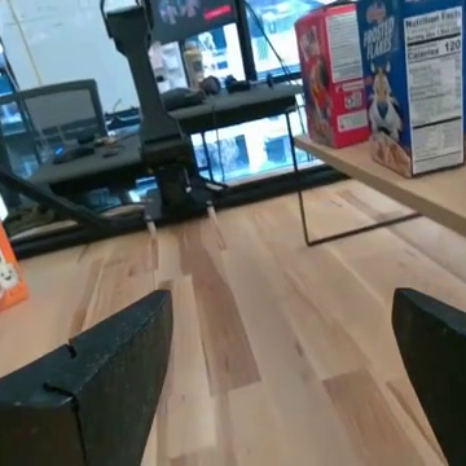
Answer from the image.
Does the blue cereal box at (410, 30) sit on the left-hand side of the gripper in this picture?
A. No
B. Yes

A

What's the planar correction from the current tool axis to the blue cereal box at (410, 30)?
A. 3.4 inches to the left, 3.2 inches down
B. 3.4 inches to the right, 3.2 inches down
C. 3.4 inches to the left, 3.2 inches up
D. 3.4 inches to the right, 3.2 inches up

D

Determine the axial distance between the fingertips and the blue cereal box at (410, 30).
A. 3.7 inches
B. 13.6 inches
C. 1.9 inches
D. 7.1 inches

D

